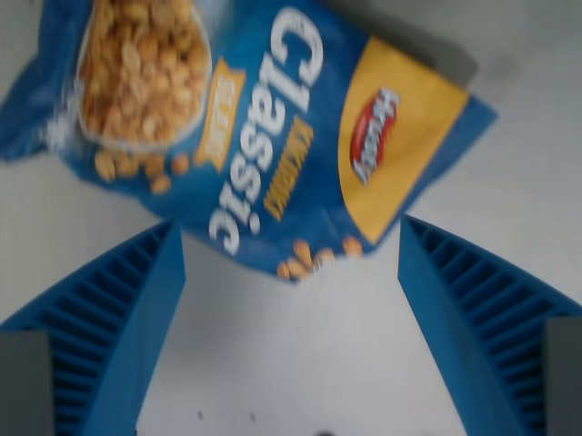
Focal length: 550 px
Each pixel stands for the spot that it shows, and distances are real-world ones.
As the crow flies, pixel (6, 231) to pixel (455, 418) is 314 mm.
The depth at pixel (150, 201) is 311 mm.
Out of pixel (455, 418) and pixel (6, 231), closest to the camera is pixel (6, 231).
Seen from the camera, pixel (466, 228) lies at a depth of 326 mm.
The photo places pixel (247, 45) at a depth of 272 mm.
